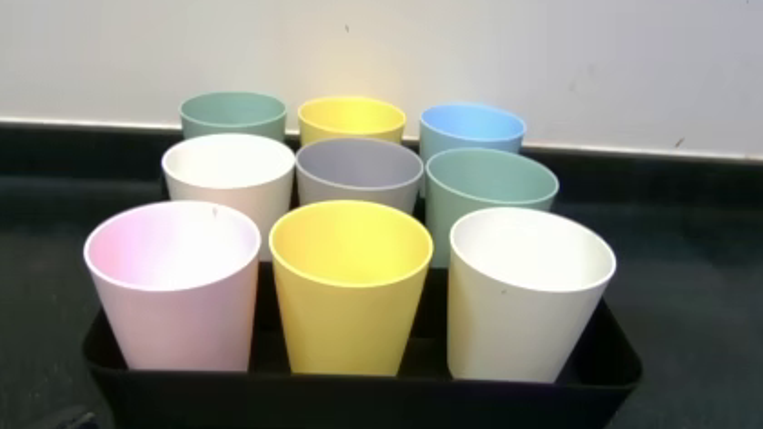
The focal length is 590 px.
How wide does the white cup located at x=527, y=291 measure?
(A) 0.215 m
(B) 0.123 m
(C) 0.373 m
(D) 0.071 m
(D)
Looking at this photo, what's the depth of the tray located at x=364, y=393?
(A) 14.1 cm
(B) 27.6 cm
(B)
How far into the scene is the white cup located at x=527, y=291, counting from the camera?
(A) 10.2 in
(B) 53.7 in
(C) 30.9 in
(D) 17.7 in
(A)
